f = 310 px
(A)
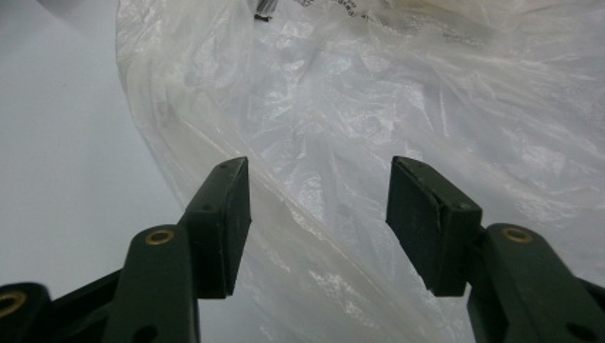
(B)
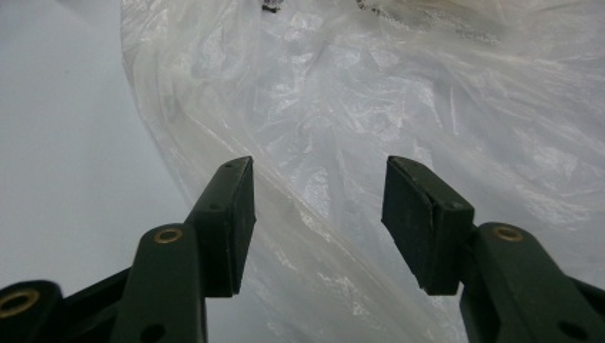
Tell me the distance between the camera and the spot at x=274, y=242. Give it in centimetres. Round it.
About 15 centimetres from the camera.
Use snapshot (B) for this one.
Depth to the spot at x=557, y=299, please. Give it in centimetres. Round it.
Maybe 5 centimetres.
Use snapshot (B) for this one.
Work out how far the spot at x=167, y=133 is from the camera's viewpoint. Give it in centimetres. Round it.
19 centimetres.
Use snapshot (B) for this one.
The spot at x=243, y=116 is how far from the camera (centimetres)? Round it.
It's about 19 centimetres away.
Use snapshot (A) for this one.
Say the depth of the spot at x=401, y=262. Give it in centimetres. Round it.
About 13 centimetres from the camera.
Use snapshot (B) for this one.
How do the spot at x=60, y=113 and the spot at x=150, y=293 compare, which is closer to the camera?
The spot at x=150, y=293 is nearer.
